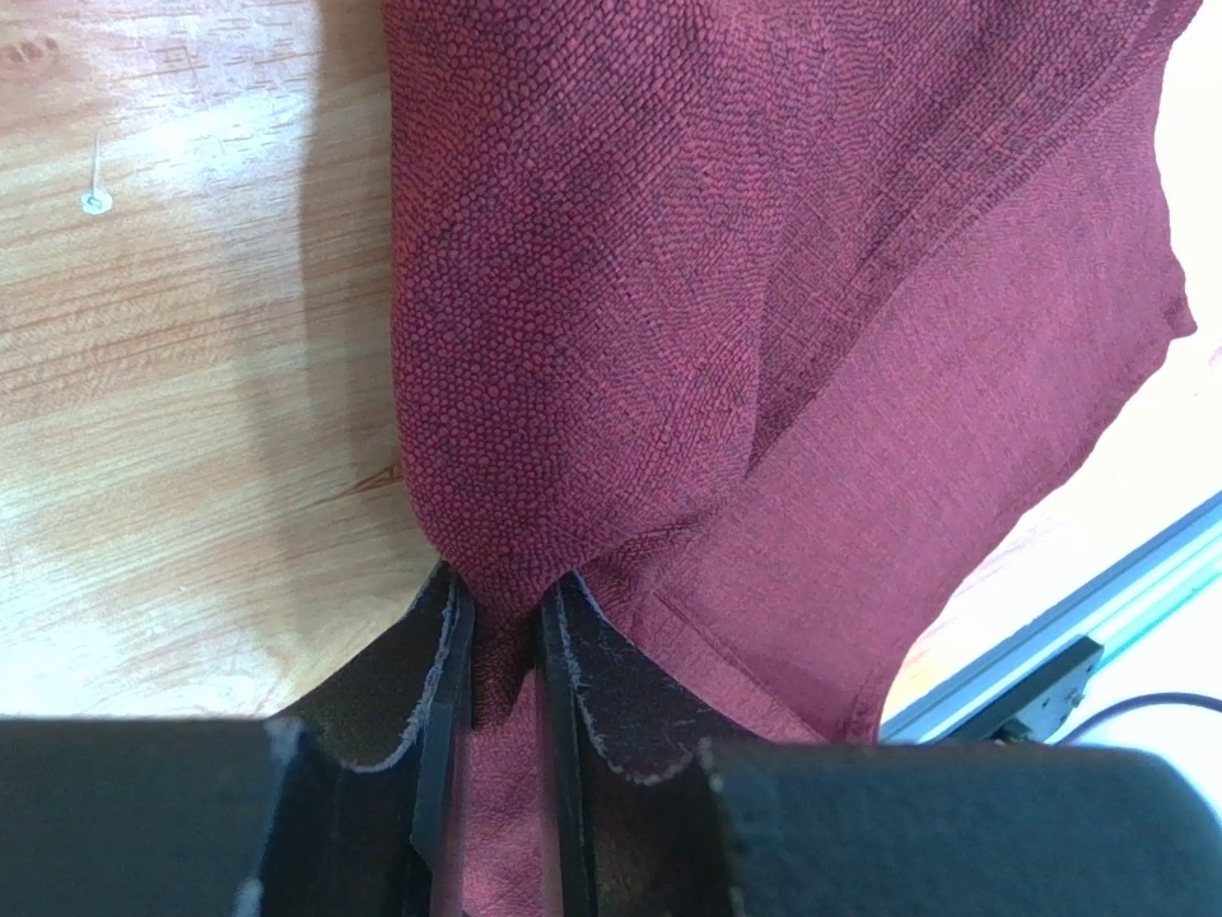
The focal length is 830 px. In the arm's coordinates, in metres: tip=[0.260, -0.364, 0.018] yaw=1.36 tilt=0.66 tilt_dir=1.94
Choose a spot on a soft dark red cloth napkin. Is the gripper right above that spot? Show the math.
Soft dark red cloth napkin: at (756, 287)
Going straight down, the gripper lands at: (485, 549)
Offset right in the image ≈ 0.044 m
Offset up in the image ≈ 0.047 m
Image right, in the arm's axes = (cos(yaw), sin(yaw)) = (cos(1.36), sin(1.36)) = (0.209, 0.978)
Image up, in the arm's axes = (-sin(yaw), cos(yaw)) = (-0.978, 0.209)
Move = offset right · image right + offset up · image up = 0.044 · (0.209, 0.978) + 0.047 · (-0.978, 0.209) = (-0.037, 0.053) m
Goal = tip + move = (0.260, -0.364) + (-0.037, 0.053) = (0.223, -0.311) m
Length of the move = √((-0.037)² + 0.053²) = 0.065 m
Lined up (within 0.02 m)? 0.065 ≥ 0.02, so no
